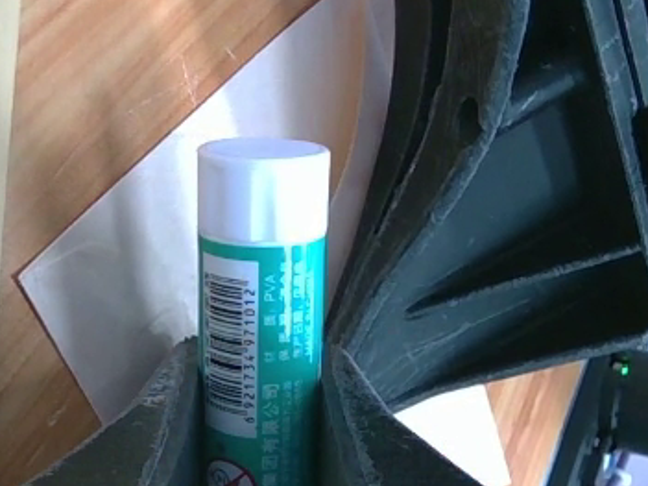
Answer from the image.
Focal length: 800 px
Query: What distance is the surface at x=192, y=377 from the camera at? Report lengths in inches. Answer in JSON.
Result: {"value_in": 4.7}
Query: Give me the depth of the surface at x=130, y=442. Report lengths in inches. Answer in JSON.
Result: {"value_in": 3.7}
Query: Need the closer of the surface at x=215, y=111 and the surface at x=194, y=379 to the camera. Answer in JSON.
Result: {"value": "surface at x=194, y=379"}
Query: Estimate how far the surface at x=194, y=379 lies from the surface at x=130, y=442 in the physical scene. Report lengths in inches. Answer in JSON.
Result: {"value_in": 1.1}
